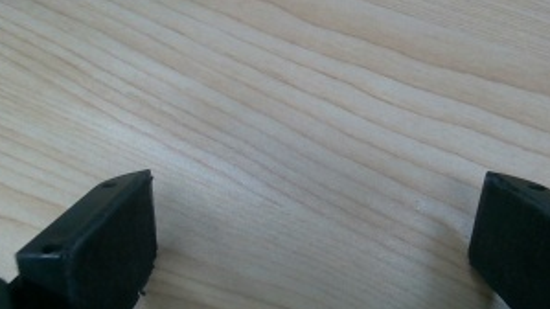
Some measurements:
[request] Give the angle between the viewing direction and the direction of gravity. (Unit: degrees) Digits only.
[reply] 31
